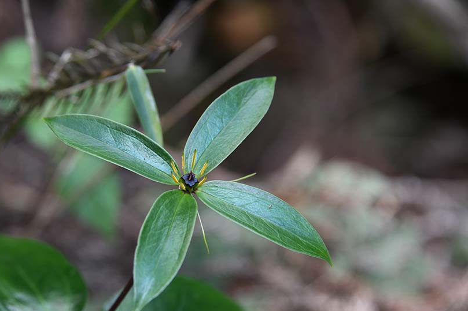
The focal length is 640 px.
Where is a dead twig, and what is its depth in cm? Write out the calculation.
Position in the image: (217, 81)
Edges: (162, 123), (273, 37)
Size in the image = √((273 − 162)² + (123 − 37)²) = 140 px
Physical size ≈ 9.1 cm
Depth = focal length × physical size / size in the image = 640 × 9.1 / 140 = 41.6 cm
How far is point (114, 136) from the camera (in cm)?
23.4
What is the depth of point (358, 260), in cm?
48.9
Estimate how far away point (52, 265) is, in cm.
28.8
